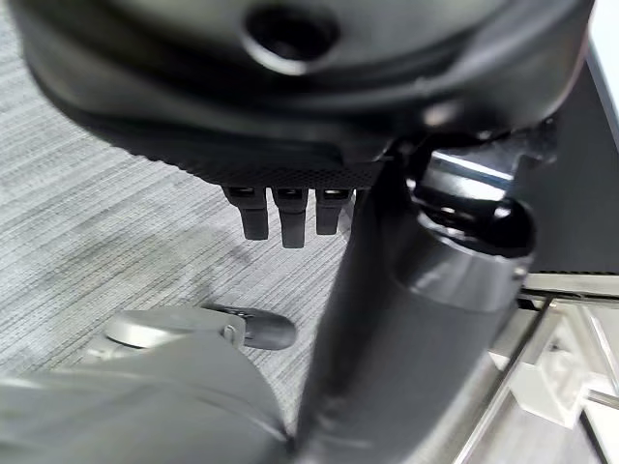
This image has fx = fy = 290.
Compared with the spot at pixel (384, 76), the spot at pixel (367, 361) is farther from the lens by 2.7 cm.
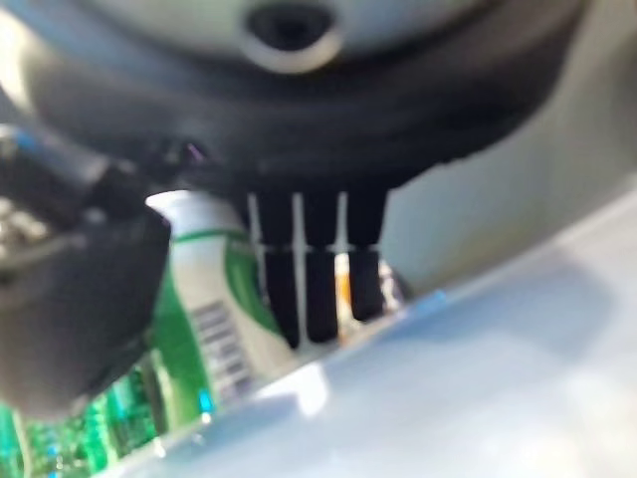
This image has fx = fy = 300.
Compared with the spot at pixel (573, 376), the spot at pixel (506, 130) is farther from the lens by 2.4 cm.
